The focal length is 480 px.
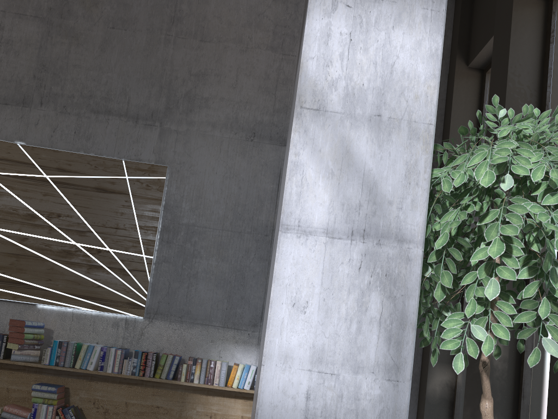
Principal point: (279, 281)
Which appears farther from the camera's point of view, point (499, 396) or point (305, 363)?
point (499, 396)

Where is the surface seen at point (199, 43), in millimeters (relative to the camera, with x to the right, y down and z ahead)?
(-823, -2447, 4926)

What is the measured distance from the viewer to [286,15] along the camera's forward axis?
502cm

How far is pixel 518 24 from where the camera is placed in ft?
12.4

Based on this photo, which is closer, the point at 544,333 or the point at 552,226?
the point at 552,226

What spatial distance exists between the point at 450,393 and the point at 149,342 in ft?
9.56

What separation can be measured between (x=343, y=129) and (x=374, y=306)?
508 millimetres

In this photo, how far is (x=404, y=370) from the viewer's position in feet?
4.23

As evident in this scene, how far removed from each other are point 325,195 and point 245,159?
3671mm

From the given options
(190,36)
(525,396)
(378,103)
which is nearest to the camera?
(378,103)

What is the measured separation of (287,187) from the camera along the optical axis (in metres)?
1.32

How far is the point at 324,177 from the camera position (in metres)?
1.33

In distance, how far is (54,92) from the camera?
4.78 meters

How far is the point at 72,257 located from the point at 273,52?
2908 millimetres

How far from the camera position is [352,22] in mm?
1385

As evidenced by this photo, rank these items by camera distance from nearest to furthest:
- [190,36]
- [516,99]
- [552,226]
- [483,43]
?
[552,226], [516,99], [483,43], [190,36]

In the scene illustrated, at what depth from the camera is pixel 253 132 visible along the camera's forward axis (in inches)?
191

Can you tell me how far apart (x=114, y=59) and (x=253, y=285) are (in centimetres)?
270

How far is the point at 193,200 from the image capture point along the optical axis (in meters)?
4.75

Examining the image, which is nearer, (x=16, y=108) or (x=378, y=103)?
(x=378, y=103)

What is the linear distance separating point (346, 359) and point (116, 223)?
3.88 m

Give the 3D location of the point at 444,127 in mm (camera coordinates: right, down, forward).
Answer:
(1716, -1593, 4959)

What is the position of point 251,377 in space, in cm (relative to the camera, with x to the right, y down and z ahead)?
(-25, 87, 431)
